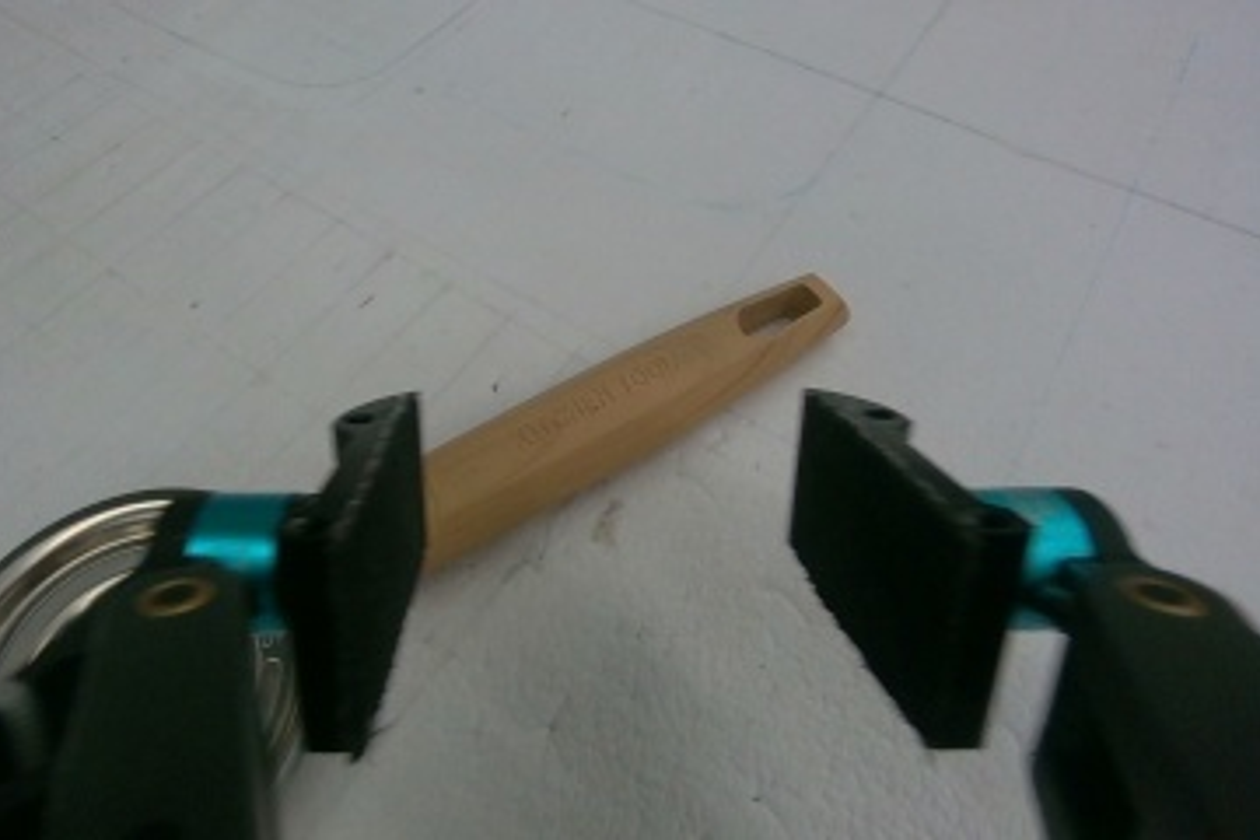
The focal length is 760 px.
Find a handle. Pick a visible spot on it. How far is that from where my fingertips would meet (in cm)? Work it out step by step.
Where the fingertips would meet: pixel (591, 463), depth ≈ 11.2 cm
Handle: pixel (628, 407), depth ≈ 15.5 cm
Ahead = object depth - fingertip depth = 15.5 - 11.2 = 4.3 cm
Right of the fingertips ≈ 1.1 cm
Down from the fingertips ≈ -0.9 cm
Distance = √(ahead² + right² + down²) = √(4.3² + 1.1² + (-0.9)²) = 4.5 cm
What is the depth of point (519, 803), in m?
0.13
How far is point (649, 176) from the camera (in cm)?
21.0
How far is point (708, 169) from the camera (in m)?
0.21
